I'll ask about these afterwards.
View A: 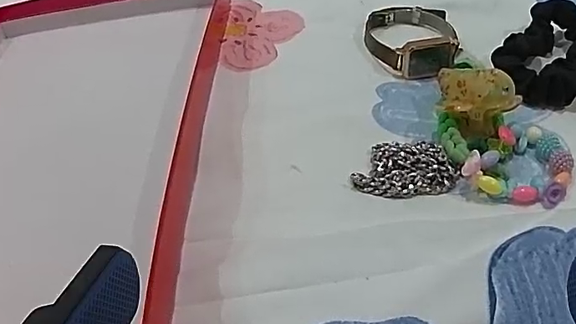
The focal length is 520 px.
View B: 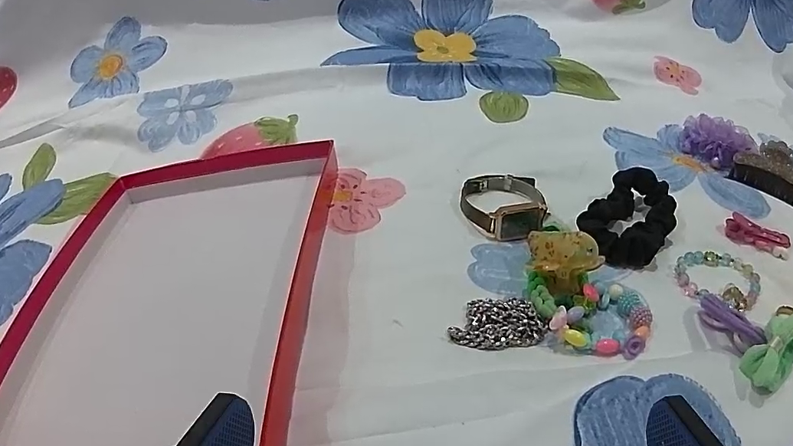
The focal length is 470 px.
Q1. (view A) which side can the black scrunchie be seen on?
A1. right

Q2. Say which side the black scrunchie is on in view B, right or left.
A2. right

